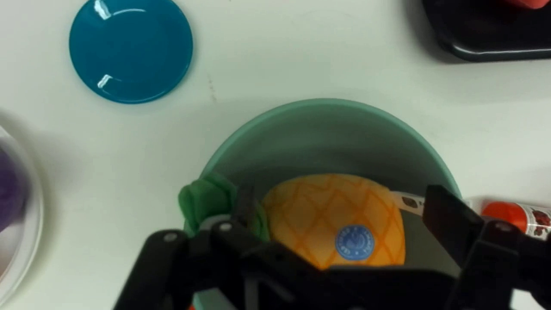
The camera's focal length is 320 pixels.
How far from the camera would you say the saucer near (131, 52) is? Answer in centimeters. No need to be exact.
27 cm
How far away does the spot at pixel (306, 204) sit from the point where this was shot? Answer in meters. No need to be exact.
0.19 m
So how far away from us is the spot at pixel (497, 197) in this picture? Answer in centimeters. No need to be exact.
28 cm
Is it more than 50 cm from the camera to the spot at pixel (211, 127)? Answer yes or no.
No
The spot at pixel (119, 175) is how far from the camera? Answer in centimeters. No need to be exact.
26 cm
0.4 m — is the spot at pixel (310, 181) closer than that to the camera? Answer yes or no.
Yes
